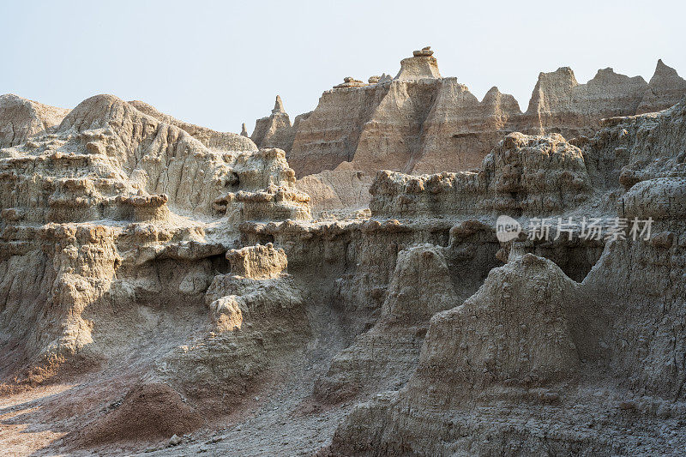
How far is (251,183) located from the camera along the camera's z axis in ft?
93.1

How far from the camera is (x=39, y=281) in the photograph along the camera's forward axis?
25.9 meters

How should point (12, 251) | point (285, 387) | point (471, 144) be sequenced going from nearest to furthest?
1. point (285, 387)
2. point (12, 251)
3. point (471, 144)

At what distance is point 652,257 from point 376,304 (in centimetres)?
972

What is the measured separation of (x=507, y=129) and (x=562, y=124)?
3.36 m

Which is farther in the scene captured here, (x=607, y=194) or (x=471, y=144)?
(x=471, y=144)

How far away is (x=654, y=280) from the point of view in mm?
11648

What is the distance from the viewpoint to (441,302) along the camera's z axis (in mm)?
17078

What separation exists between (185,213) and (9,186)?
7.33m

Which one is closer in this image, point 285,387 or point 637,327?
point 637,327

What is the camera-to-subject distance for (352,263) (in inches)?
878

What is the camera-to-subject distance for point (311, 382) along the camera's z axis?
18688 millimetres

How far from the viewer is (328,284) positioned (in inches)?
886

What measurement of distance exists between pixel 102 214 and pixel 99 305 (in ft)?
14.6

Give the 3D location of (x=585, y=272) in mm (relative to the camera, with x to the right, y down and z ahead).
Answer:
(5327, 962, 14844)

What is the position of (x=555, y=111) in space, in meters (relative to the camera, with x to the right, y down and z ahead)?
(12.20, -6.71, 38.81)

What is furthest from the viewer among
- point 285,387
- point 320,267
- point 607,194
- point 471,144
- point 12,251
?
point 471,144

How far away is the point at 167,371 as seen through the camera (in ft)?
58.1

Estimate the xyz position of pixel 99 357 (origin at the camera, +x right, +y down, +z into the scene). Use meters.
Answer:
(-7.84, 4.15, 21.78)

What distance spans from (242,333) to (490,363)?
9.15 m

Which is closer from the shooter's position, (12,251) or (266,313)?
(266,313)

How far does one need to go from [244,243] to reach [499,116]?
2266cm

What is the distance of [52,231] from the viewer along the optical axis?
79.7ft
